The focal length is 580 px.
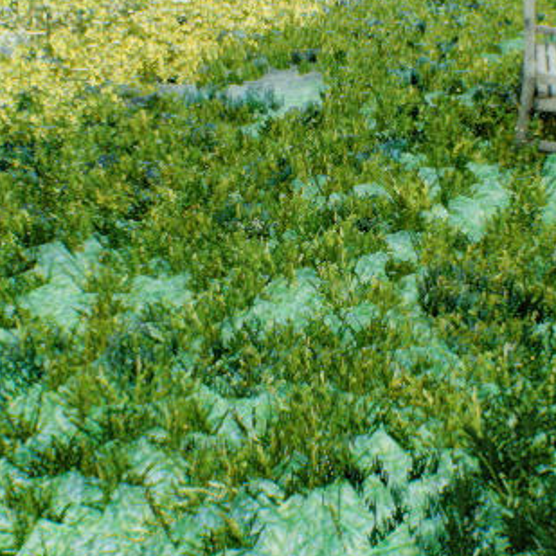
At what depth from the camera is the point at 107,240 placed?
12.5ft

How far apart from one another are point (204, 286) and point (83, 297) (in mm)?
675

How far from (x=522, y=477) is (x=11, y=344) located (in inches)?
95.6

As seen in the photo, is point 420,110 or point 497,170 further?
point 420,110

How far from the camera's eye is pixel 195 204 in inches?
150

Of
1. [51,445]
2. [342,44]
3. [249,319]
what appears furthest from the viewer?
[342,44]

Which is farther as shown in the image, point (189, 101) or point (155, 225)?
point (189, 101)

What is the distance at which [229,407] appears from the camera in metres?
2.63

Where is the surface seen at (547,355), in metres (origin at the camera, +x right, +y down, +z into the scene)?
(1.30, 0.36, 2.72)

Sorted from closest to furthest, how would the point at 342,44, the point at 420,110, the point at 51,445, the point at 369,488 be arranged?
the point at 369,488 → the point at 51,445 → the point at 420,110 → the point at 342,44

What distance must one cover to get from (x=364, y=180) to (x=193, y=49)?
410cm

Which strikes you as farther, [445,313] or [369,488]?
[445,313]

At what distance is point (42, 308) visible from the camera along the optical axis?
10.8 feet

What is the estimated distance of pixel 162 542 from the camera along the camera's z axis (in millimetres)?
2182

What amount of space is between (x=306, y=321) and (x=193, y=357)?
0.59 m

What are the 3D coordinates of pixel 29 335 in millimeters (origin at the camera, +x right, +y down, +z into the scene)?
(-1159, 246, 2909)

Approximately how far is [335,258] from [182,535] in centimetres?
172

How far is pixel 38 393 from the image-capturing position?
279 centimetres

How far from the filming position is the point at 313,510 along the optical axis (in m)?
2.22

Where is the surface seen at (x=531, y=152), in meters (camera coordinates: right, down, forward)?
(1.97, -0.98, 4.21)

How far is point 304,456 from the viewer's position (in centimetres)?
240

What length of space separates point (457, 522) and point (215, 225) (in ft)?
7.37

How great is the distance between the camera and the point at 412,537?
6.90 ft
